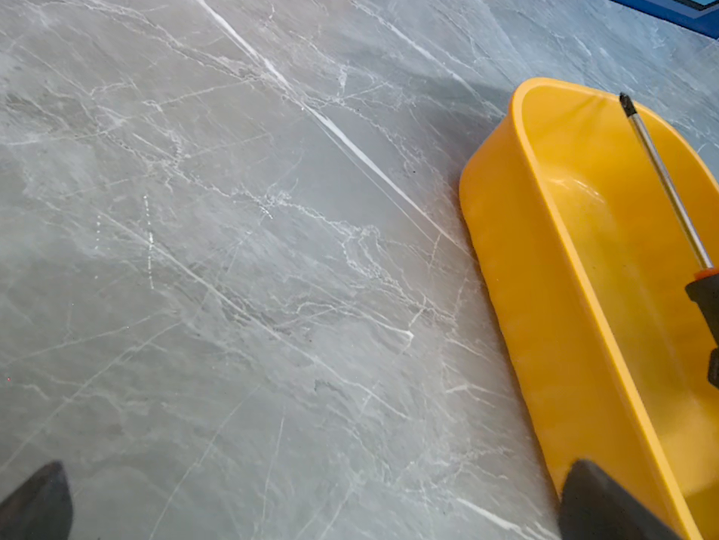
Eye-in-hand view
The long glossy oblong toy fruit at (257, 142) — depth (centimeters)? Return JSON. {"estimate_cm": null}
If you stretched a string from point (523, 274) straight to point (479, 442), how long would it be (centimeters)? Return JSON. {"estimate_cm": 7.4}
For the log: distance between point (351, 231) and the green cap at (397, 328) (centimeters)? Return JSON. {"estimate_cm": null}
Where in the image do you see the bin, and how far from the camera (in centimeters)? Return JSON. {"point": [516, 268], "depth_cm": 25.5}
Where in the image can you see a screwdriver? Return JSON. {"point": [668, 185]}
